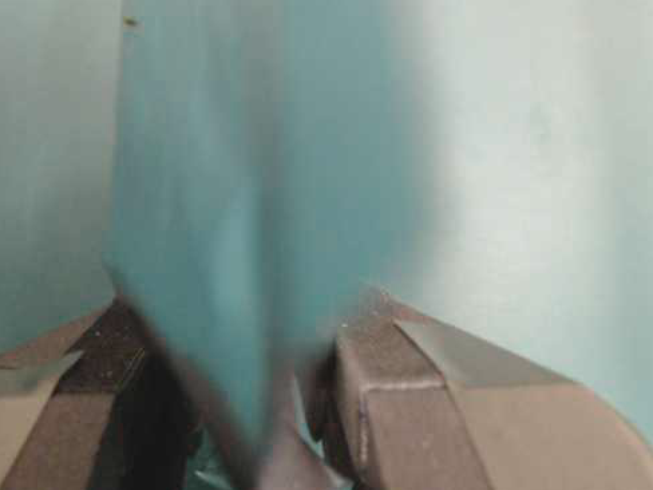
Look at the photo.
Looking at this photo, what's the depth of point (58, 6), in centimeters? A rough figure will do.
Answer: 17 centimeters
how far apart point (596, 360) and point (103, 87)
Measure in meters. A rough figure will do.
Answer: 0.11 meters
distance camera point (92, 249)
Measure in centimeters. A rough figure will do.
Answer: 15 centimeters
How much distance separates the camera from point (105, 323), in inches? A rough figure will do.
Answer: 5 inches
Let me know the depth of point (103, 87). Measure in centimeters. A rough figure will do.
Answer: 17 centimeters
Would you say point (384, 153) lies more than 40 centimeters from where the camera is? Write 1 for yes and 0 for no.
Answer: 0
